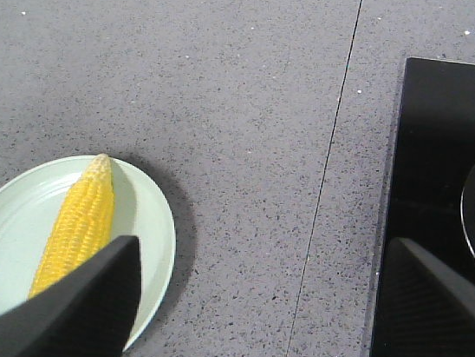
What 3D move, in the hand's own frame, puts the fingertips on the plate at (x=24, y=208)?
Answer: It's 22.2 cm to the left, 11.6 cm down and 25.9 cm forward in the gripper's frame.
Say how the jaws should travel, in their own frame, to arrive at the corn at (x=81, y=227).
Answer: The fingertips will meet the corn at (x=81, y=227) after a gripper-frame move of 14.6 cm to the left, 10.4 cm down and 20.4 cm forward.
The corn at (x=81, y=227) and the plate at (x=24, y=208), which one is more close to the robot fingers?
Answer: Closest is the corn.
